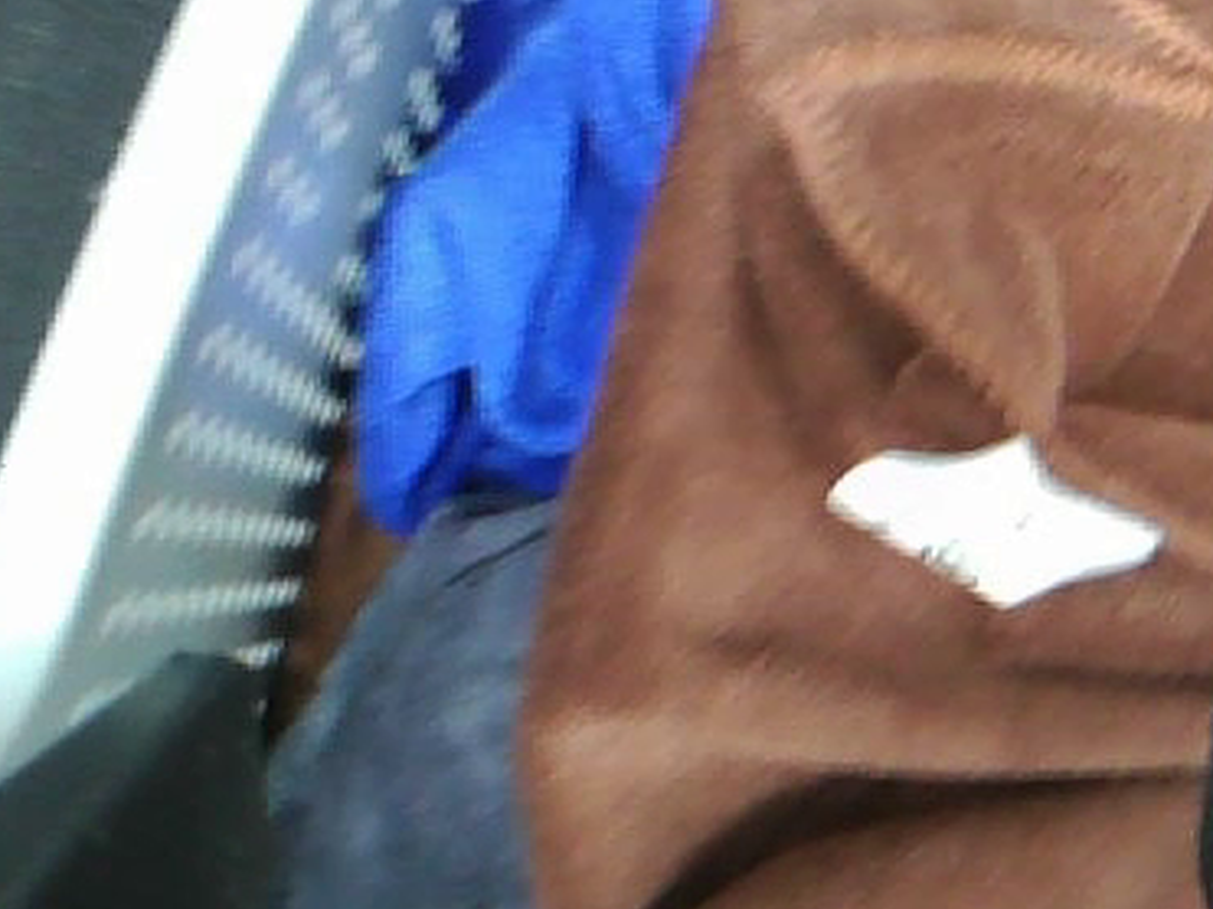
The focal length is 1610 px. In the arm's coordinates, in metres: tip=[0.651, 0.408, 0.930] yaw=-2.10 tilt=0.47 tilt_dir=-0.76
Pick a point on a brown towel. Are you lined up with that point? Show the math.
Brown towel: at (1002, 449)
Going straight down, the gripper lands at: (631, 641)
Gap right in the image ≈ 0.038 m
Gap up in the image ≈ 0.026 m
Image right, in the arm's axes = (cos(yaw), sin(yaw)) = (cos(-2.10), sin(-2.10)) = (-0.505, -0.863)
Image up, in the arm's axes = (-sin(yaw), cos(yaw)) = (0.863, -0.505)
Move = gap right · image right + gap up · image up = 0.038 · (-0.505, -0.863) + 0.026 · (0.863, -0.505) = (0.003, -0.046) m
New position = tip + move = (0.651, 0.408) + (0.003, -0.046) = (0.654, 0.362) m
Length of the move = √(0.003² + (-0.046)²) = 0.046 m
Lined up (within 0.02 m)? 0.046 ≥ 0.02, so no
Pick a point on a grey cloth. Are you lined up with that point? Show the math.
Grey cloth: at (393, 871)
Going straight down, the gripper lands at: (631, 641)
Gap right in the image ≈ -0.034 m
Gap up in the image ≈ -0.039 m
Image right, in the arm's axes = (cos(yaw), sin(yaw)) = (cos(-2.10), sin(-2.10)) = (-0.505, -0.863)
Image up, in the arm's axes = (-sin(yaw), cos(yaw)) = (0.863, -0.505)
Move = gap right · image right + gap up · image up = -0.034 · (-0.505, -0.863) + (-0.039) · (0.863, -0.505) = (-0.016, 0.049) m
New position = tip + move = (0.651, 0.408) + (-0.016, 0.049) = (0.635, 0.457) m
Length of the move = √((-0.016)² + 0.049²) = 0.052 m
Lined up (within 0.02 m)? 0.052 ≥ 0.02, so no
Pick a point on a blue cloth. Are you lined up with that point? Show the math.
Blue cloth: at (531, 184)
Going straight down, the gripper lands at: (631, 641)
Gap right in the image ≈ -0.015 m
Gap up in the image ≈ 0.069 m
Image right, in the arm's axes = (cos(yaw), sin(yaw)) = (cos(-2.10), sin(-2.10)) = (-0.505, -0.863)
Image up, in the arm's axes = (-sin(yaw), cos(yaw)) = (0.863, -0.505)
Move = gap right · image right + gap up · image up = -0.015 · (-0.505, -0.863) + 0.069 · (0.863, -0.505) = (0.067, -0.022) m
New position = tip + move = (0.651, 0.408) + (0.067, -0.022) = (0.718, 0.386) m
Length of the move = √(0.067² + (-0.022)²) = 0.071 m
Lined up (within 0.02 m)? 0.071 ≥ 0.02, so no
